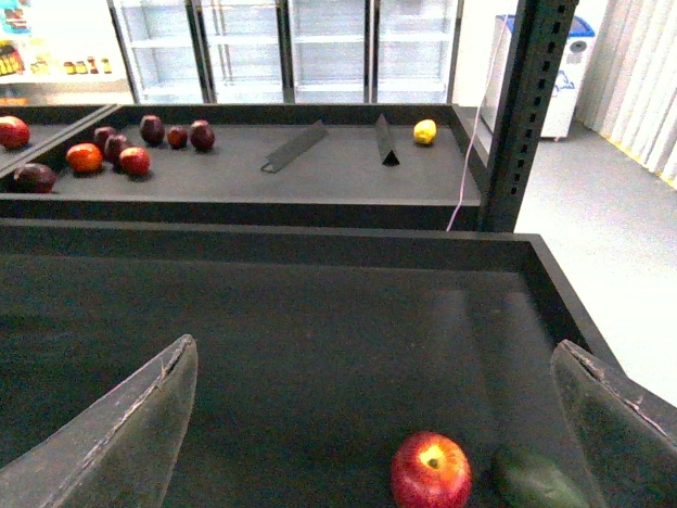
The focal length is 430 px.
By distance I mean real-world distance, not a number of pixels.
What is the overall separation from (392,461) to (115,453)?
471mm

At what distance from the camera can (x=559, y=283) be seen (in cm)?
66.6

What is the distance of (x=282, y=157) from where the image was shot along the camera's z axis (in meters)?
1.227

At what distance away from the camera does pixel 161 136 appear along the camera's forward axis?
4.590 feet

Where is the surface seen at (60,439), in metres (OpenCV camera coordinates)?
(-0.043, 0.029, 0.066)

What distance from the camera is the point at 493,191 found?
783mm

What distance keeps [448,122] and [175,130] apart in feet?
2.951

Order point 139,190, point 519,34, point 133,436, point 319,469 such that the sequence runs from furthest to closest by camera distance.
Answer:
1. point 139,190
2. point 519,34
3. point 319,469
4. point 133,436

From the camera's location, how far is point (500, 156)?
0.748 meters

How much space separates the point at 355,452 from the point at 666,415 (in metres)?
0.472

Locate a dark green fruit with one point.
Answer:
(540, 481)

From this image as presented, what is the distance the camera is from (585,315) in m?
0.610

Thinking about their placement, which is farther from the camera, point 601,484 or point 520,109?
point 520,109

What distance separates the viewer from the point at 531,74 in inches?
25.31

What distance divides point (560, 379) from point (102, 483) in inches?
3.68

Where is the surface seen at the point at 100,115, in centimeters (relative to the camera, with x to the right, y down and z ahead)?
(-81.5, -47.4, 146.9)

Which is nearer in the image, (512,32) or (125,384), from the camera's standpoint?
(125,384)

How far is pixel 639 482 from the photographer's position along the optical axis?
2.95 inches
